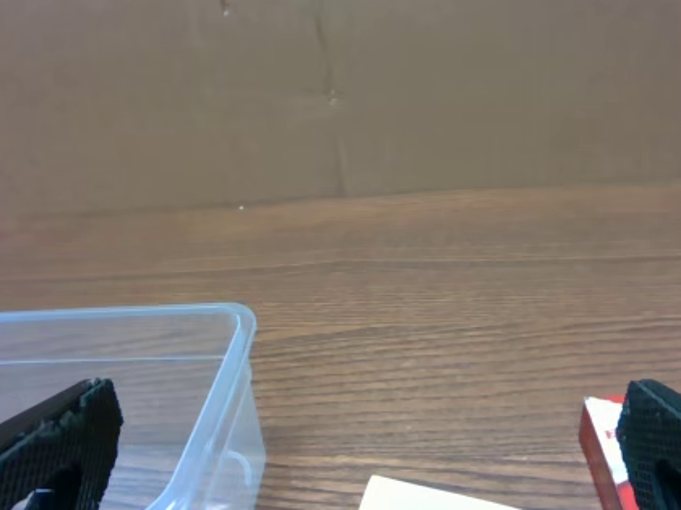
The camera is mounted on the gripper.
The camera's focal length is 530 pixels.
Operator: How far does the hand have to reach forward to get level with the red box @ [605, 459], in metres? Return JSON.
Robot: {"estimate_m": 0.112}
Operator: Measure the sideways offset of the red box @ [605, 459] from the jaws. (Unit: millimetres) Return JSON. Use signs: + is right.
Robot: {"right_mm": 119}
